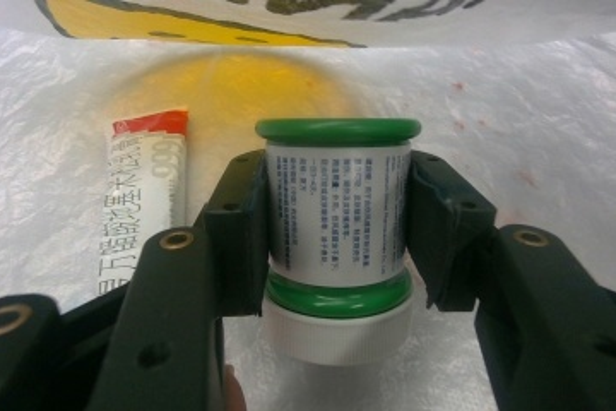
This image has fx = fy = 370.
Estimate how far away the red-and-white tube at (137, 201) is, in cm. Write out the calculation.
True size ~ 2.5 cm
Edges: (105, 200), (184, 204)
Size in the image = sqrt((184 - 105)**2 + (204 - 200)**2) = 79 px
Depth = focal length * true size / size in the image = 370 * 2.5 / 79 = 11.7 cm
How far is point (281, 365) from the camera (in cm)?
10.5
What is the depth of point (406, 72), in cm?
18.4
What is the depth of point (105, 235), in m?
0.114
